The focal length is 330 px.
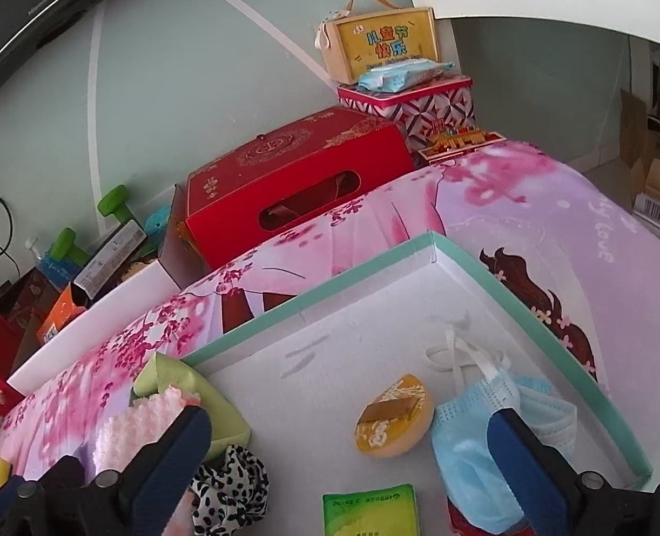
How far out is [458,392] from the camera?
0.181 metres

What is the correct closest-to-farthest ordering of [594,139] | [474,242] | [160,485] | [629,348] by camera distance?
[160,485] < [629,348] < [474,242] < [594,139]

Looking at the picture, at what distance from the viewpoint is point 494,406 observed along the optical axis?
128 mm

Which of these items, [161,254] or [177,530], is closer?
[177,530]

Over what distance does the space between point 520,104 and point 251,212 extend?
2.809 ft

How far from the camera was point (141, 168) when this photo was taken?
1.915 feet

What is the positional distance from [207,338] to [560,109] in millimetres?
1206

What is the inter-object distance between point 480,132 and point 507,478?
1.837 ft

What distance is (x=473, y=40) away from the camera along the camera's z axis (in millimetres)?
650

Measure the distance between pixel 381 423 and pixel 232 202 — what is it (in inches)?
14.30

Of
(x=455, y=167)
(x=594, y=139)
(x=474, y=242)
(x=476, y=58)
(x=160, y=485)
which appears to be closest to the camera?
(x=160, y=485)

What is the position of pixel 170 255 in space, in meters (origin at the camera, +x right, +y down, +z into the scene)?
(-0.220, -0.023, 0.423)

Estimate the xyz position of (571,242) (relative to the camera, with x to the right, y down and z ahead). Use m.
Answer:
(0.206, -0.029, 0.231)

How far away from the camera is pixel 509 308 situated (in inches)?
7.51

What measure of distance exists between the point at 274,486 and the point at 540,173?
392 millimetres

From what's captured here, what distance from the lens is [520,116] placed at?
2.659 ft

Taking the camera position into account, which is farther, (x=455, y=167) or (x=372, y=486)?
(x=455, y=167)

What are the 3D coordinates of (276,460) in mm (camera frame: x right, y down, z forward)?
(-36, 122, 186)

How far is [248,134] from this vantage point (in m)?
0.633

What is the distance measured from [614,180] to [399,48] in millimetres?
1079

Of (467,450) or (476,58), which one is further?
(476,58)

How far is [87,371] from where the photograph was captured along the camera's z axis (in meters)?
0.331

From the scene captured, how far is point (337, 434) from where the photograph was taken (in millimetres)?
188
